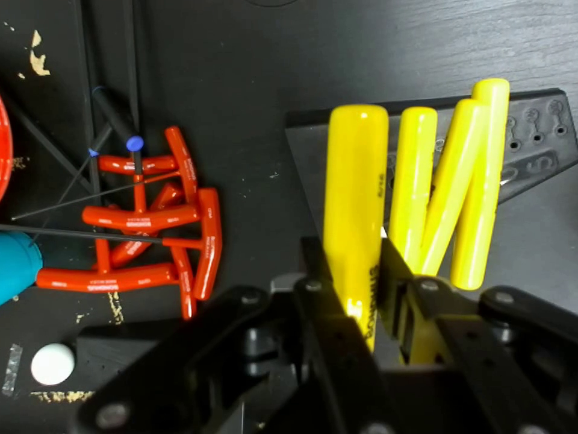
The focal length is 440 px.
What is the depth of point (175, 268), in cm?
39.9
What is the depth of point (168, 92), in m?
0.385
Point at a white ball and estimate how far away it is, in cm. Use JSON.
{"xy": [53, 363], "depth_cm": 44.4}
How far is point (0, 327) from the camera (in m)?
0.489
